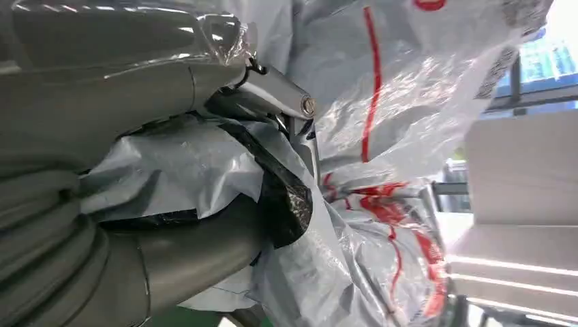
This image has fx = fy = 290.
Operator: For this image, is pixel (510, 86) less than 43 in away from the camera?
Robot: no
